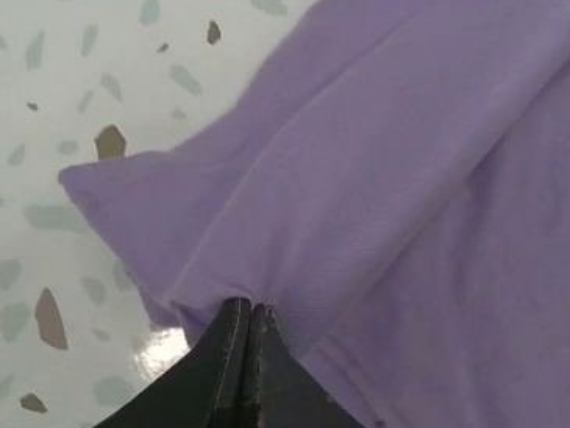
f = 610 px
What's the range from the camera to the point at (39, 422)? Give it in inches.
10.3
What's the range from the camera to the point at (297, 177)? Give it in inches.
9.1
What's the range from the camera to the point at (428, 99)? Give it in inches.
9.4
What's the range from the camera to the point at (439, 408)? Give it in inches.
9.5
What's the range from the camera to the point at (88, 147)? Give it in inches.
10.5
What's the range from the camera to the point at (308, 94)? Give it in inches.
10.0
